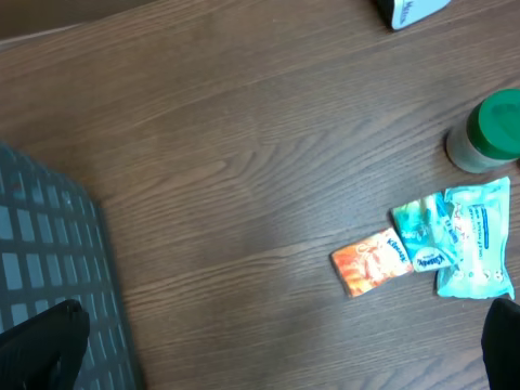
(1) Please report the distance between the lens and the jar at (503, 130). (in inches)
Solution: Approx. 13.0 inches
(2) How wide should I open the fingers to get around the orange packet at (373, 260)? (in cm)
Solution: Approx. 4.8 centimeters
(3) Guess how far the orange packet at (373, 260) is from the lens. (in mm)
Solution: Approx. 374 millimeters
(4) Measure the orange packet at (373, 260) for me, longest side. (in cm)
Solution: Approx. 7.2 centimeters
